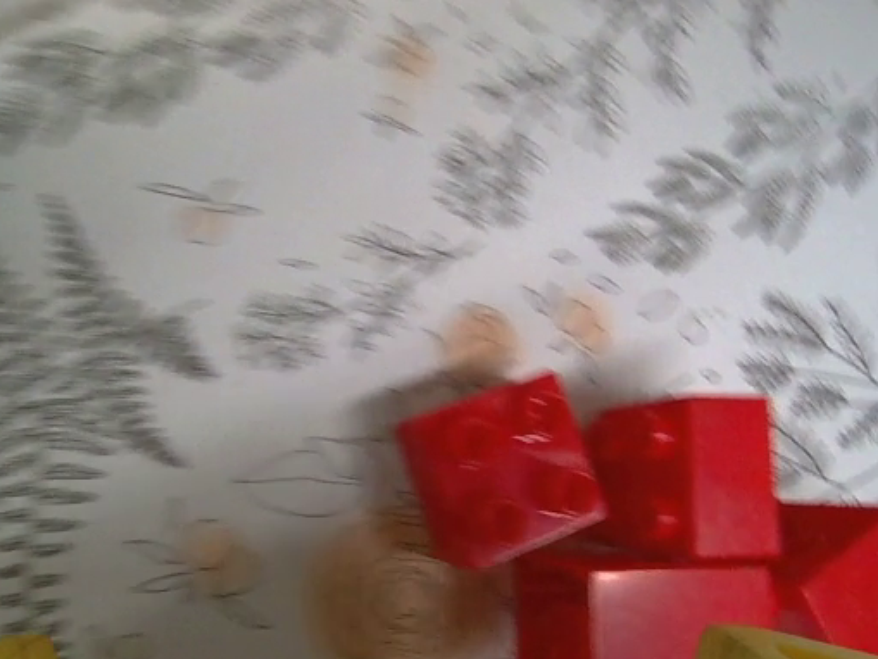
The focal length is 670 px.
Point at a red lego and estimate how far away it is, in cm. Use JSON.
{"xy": [497, 461], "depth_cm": 12.9}
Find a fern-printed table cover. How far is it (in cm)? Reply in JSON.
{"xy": [144, 266], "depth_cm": 13.9}
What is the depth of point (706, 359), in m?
0.165
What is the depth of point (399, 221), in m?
0.152
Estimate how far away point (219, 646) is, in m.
0.134
